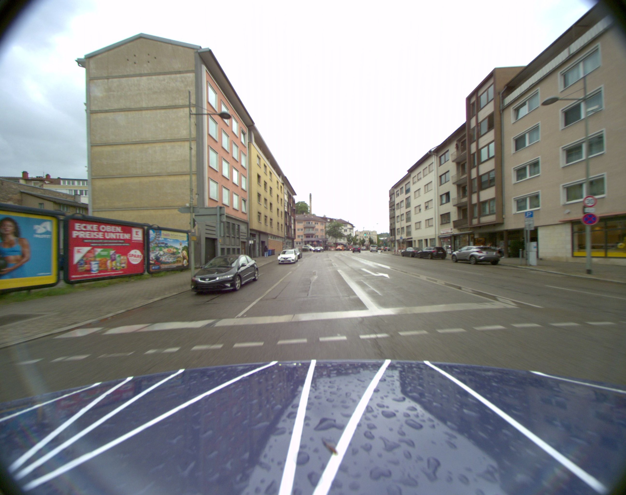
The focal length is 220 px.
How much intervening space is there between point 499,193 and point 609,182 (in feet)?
26.0

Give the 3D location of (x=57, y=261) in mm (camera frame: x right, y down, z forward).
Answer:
(-9874, 444, 8439)

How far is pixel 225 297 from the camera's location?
8.34 m

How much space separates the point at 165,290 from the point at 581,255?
26.1 meters

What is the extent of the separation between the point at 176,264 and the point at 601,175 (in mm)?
28447

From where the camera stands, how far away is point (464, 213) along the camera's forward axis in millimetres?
28605

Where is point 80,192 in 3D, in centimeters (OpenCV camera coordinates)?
(-4924, -1198, 4636)

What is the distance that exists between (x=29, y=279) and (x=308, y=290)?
9.85m

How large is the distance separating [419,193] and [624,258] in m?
28.7

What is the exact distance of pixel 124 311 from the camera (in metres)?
6.78

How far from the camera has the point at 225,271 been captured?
8888 millimetres

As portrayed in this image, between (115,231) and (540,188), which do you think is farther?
(540,188)

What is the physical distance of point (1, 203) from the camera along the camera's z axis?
31.4m

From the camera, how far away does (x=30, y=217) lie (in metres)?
7.70

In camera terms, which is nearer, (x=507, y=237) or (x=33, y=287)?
(x=33, y=287)

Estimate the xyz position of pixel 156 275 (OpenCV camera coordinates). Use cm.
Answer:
(-963, 156, 1339)

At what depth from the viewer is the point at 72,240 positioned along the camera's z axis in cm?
902

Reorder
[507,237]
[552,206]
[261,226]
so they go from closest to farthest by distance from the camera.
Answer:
[552,206], [507,237], [261,226]

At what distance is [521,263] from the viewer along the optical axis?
15.8 metres

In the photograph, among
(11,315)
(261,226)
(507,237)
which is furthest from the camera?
(261,226)

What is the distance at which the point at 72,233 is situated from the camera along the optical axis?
8.99 m

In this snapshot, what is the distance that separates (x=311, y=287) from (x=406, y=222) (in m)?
42.6

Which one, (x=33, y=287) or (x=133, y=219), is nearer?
(x=33, y=287)
